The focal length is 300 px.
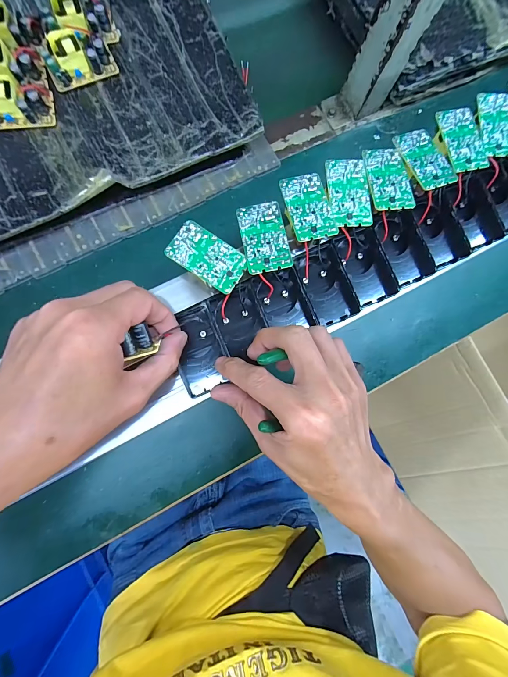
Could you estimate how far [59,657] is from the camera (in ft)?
1.512

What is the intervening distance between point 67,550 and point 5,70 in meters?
0.464

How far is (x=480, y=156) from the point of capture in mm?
281

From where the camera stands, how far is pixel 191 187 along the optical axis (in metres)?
0.335

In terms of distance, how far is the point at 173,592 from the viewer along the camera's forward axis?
354 millimetres

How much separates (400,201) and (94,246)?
309mm

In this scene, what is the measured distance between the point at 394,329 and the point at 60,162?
0.397 m

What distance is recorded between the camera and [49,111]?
29.0 cm

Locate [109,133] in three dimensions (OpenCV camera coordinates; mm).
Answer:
(-145, -206, 298)

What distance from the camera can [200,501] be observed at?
41.9 cm

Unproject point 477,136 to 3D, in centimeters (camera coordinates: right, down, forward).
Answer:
(21.4, -19.4, 28.3)

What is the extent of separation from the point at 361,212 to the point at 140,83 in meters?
0.265

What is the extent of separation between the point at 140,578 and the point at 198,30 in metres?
0.646

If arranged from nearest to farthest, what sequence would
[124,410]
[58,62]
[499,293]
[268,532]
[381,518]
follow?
[124,410], [381,518], [58,62], [499,293], [268,532]

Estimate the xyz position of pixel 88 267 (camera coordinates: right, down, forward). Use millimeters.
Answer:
(-181, -78, 324)

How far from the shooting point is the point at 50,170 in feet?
0.949

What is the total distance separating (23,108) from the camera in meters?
0.277

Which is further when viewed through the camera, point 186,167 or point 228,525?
point 228,525

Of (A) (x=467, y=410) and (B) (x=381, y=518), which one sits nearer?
(B) (x=381, y=518)

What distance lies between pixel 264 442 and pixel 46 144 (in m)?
0.350

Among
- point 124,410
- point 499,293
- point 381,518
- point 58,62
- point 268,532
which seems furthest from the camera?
point 268,532

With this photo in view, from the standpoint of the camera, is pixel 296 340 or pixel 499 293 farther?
pixel 499 293

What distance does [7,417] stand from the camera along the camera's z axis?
0.504 ft
